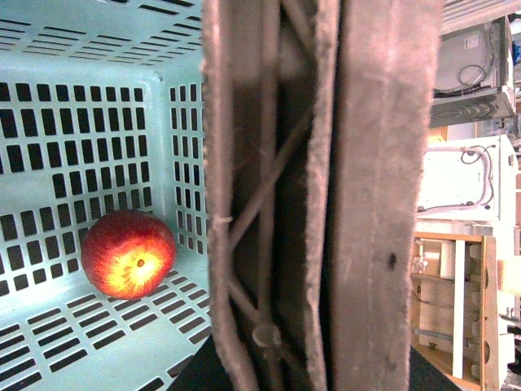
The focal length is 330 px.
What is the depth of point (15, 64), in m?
0.220
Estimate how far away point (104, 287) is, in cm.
25.2
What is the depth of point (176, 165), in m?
0.312
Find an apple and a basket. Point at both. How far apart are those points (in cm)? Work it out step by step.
Apple: at (129, 246), depth ~ 24.7 cm
Basket: at (102, 134), depth ~ 29.7 cm
Gap in the image plane ~ 10.5 cm
Depth gap = 29.7 - 24.7 = 5.0 cm
Total distance = sqrt(gap in the image plane**2 + depth gap**2) = sqrt(10.5**2 + 5.0**2) = 11.6 cm
